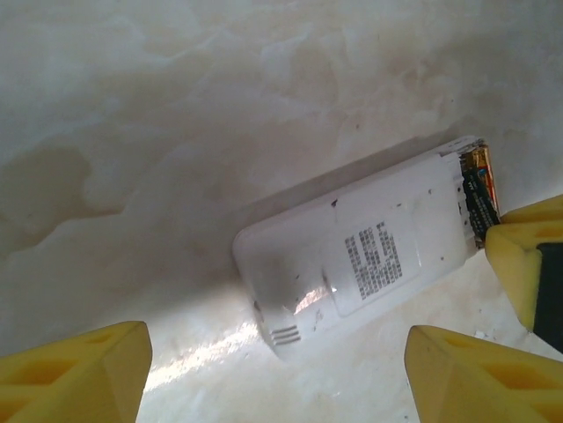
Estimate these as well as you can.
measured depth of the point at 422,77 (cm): 15.6
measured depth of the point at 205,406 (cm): 13.0
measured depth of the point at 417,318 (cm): 16.6
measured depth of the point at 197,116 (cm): 12.1
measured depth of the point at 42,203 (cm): 10.6
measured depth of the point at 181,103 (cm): 11.9
